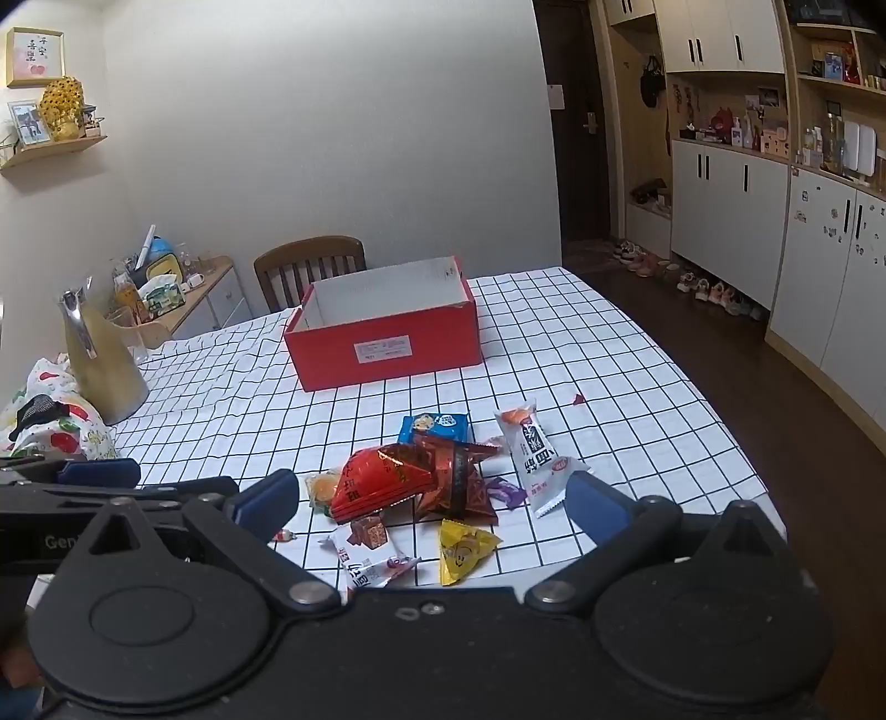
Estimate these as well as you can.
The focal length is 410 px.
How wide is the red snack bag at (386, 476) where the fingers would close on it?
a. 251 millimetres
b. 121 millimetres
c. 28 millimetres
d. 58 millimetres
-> d. 58 millimetres
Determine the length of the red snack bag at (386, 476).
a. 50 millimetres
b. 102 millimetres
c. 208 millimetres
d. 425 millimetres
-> b. 102 millimetres
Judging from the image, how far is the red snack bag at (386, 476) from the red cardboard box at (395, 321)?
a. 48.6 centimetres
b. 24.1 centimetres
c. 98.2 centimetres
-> b. 24.1 centimetres
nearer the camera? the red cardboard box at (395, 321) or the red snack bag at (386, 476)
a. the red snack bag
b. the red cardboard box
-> a. the red snack bag
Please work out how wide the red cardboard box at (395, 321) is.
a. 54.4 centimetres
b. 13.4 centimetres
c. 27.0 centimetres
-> c. 27.0 centimetres
